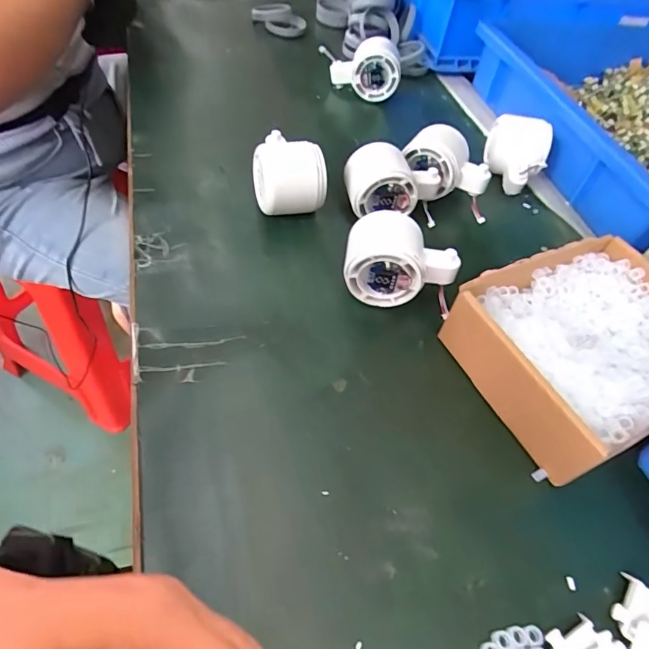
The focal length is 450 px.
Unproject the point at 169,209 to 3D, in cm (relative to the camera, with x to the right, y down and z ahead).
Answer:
(-13.4, -9.9, 38.9)

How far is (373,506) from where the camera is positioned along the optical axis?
0.856ft

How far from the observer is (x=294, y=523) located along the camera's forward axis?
247 millimetres

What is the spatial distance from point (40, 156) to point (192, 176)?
0.297 m

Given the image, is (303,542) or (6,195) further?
(6,195)

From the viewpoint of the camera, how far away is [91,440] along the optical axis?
1.014 m

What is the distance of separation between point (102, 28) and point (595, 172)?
1.972ft

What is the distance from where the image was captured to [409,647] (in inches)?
8.72

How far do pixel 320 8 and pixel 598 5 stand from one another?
0.392 meters

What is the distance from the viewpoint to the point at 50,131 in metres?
0.574

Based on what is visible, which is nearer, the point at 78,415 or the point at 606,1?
the point at 606,1

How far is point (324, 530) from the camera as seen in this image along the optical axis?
0.814 ft

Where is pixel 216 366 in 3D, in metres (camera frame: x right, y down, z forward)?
(-0.072, 0.028, 0.300)

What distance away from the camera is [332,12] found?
701mm

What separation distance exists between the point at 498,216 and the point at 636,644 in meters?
0.377

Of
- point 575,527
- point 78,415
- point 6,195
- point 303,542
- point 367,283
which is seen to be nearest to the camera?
point 303,542

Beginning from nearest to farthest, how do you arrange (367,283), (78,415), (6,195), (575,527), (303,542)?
1. (303,542)
2. (575,527)
3. (367,283)
4. (6,195)
5. (78,415)

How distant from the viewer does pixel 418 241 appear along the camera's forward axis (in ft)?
1.122

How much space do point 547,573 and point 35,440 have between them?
110.7 centimetres

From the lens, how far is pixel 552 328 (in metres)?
0.322

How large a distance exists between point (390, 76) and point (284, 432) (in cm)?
46.0

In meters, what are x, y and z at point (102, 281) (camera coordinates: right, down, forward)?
(-0.293, -0.057, 0.593)
